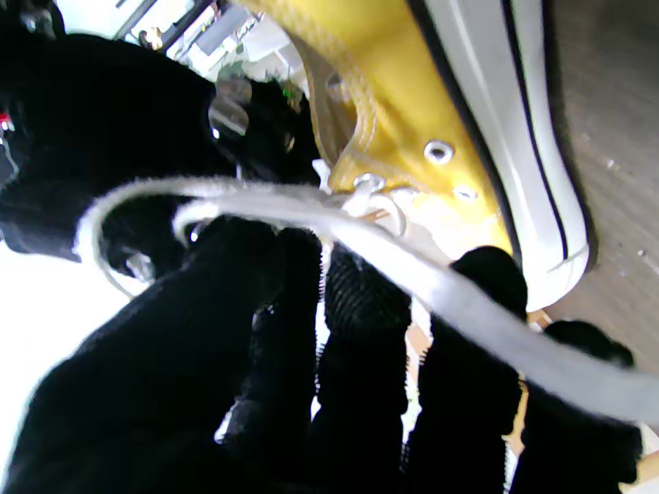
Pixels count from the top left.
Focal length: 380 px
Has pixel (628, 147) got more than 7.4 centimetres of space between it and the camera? Yes
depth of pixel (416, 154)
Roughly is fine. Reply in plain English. Somewhere near 11 centimetres.
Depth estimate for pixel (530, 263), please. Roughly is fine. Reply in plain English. It's roughly 15 centimetres from the lens.
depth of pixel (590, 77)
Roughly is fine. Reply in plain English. The camera is 9 centimetres from pixel (590, 77).
